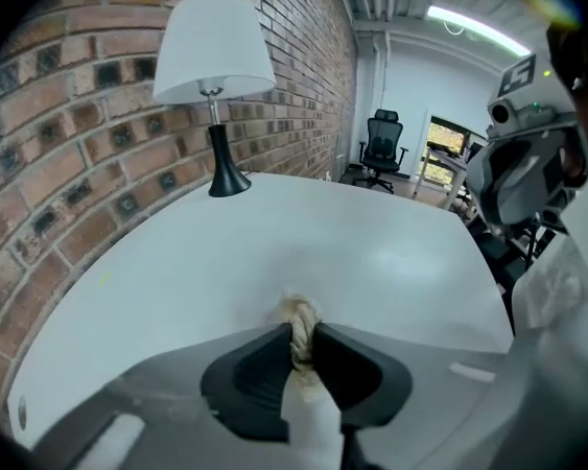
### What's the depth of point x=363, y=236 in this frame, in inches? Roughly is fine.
8

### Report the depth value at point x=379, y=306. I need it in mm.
122

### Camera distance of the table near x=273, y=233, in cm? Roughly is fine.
21

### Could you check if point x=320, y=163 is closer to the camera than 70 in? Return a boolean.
true

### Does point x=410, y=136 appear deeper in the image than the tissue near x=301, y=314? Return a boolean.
true

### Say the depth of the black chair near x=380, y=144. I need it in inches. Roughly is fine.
78

